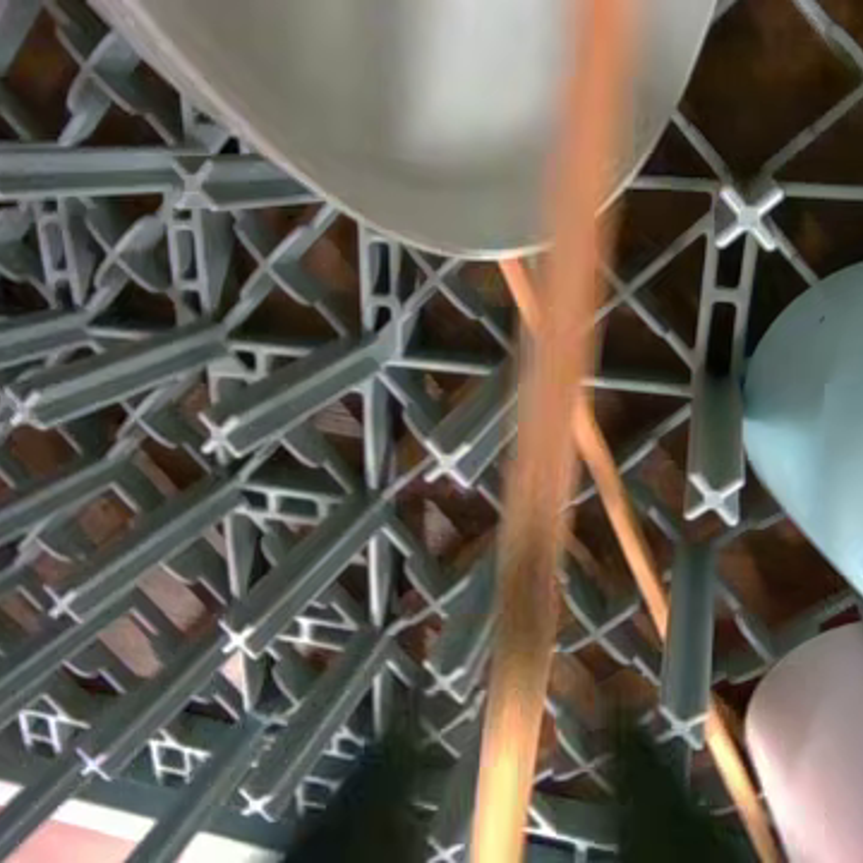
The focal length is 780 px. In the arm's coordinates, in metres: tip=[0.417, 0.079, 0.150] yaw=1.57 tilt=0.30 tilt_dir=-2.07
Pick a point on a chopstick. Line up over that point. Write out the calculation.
Chopstick: pixel (530, 552)
Where the gripper would land: (521, 683)
Error right in the image ≈ 0.001 m
Error up in the image ≈ 0.018 m
Image right, in the arm's axes = (cos(yaw), sin(yaw)) = (cos(1.57), sin(1.57)) = (0.001, 1.000)
Image up, in the arm's axes = (-sin(yaw), cos(yaw)) = (-1.000, 0.001)
Move = error right × image right + error up × image up = 0.001 × (0.001, 1.000) + 0.018 × (-1.000, 0.001) = (-0.018, 0.001) m
Goal = tip + move = (0.417, 0.079) + (-0.018, 0.001) = (0.399, 0.080) m
Length of the move = √((-0.018)² + 0.001²) = 0.018 m
Lined up to begin with (within 0.02 m)? 0.018 < 0.02, so yes
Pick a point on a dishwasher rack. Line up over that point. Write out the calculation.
Dishwasher rack: pixel (111, 360)
Where the gripper would land: (521, 683)
Error right in the image ≈ -0.134 m
Error up in the image ≈ 0.016 m
Image right, in the arm's axes = (cos(yaw), sin(yaw)) = (cos(1.57), sin(1.57)) = (0.001, 1.000)
Image up, in the arm's axes = (-sin(yaw), cos(yaw)) = (-1.000, 0.001)
Move = error right × image right + error up × image up = -0.134 × (0.001, 1.000) + 0.016 × (-1.000, 0.001) = (-0.016, -0.134) m
Goal = tip + move = (0.417, 0.079) + (-0.016, -0.134) = (0.401, -0.055) m
Length of the move = √((-0.016)² + (-0.134)²) = 0.135 m
Lined up to begin with (within 0.02 m)? 0.135 ≥ 0.02, so no
